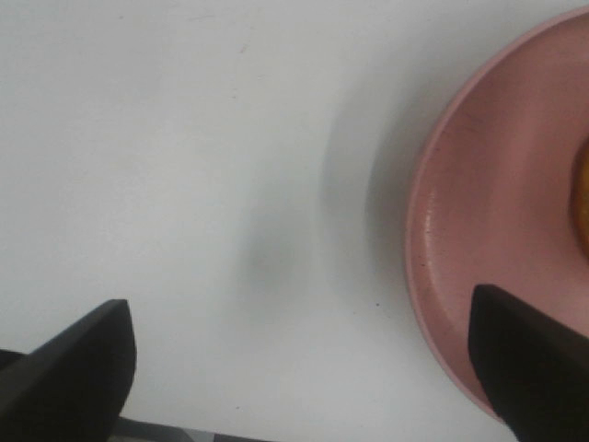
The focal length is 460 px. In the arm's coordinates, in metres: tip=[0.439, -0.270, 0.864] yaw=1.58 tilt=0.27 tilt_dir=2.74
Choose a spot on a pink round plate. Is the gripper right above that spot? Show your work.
Pink round plate: pixel (478, 211)
Where the gripper would land: (266, 242)
Offset right in the image: about 0.105 m
Offset up in the image: about 0.015 m
Image right, in the arm's axes = (cos(yaw), sin(yaw)) = (cos(1.58), sin(1.58)) = (-0.009, 1.000)
Image up, in the arm's axes = (-sin(yaw), cos(yaw)) = (-1.000, -0.009)
Move = offset right * image right + offset up * image up = 0.105 * (-0.009, 1.000) + 0.015 * (-1.000, -0.009) = (-0.016, 0.105) m
Goal = tip + move = (0.439, -0.270) + (-0.016, 0.105) = (0.423, -0.165) m
Distance to move = sqrt((-0.016)^2 + 0.105^2) = 0.106 m
Lined up (within 0.02 m)? 0.106 >= 0.02, so no
